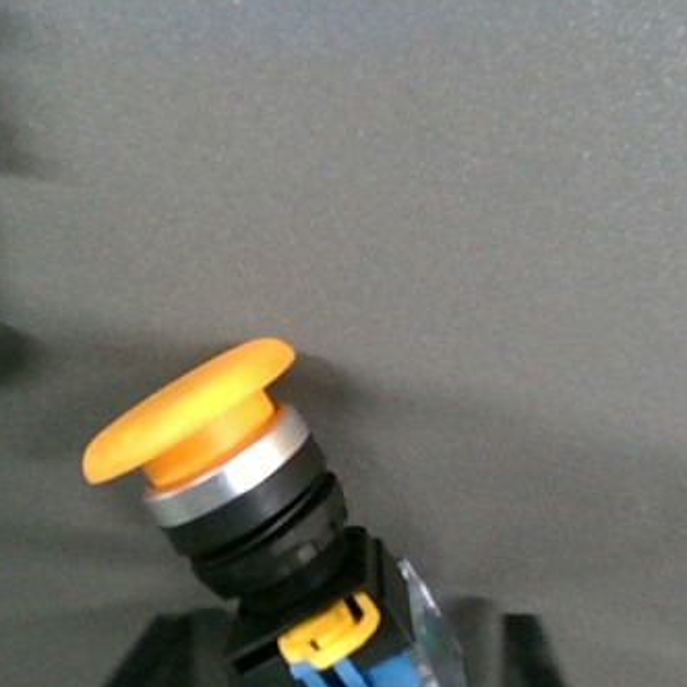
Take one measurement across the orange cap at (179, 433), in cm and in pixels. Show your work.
True span ~ 3.5 cm
Opposite edges: (96, 484), (286, 370)
Apparent span = sqrt((286 - 96)**2 + (484 - 370)**2) = 222 px
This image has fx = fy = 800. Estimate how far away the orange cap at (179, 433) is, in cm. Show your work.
Distance from the camera = focal length * true span / apparent span = 800 * 3.5 / 222 = 12.6 cm
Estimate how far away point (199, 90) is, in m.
0.141
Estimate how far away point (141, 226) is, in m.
0.145
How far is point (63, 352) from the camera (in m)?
0.150
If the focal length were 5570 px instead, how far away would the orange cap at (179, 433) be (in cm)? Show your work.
Distance from the camera = focal length * true span / apparent span = 5570 * 3.5 / 222 = 87.8 cm
